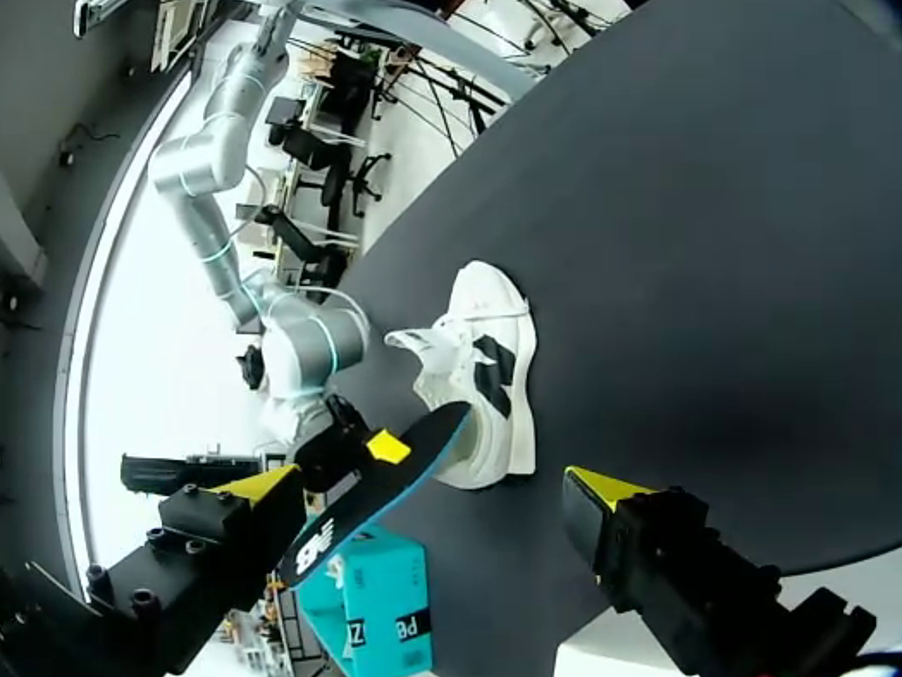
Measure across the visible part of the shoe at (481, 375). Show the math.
True size: about 14.1 cm
Opposite edges: (420, 397), (530, 358)
Apparent size = sqrt((530 - 420)^2 + (397 - 358)^2) = 117 px
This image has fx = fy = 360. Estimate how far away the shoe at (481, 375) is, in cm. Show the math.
Depth = focal length * true size / apparent size = 360 * 14.1 / 117 = 43.4 cm
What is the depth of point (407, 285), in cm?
73.4
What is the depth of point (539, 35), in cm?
148.2
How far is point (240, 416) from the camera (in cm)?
288.5
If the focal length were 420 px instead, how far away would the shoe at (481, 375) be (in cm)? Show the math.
Depth = focal length * true size / apparent size = 420 * 14.1 / 117 = 50.6 cm
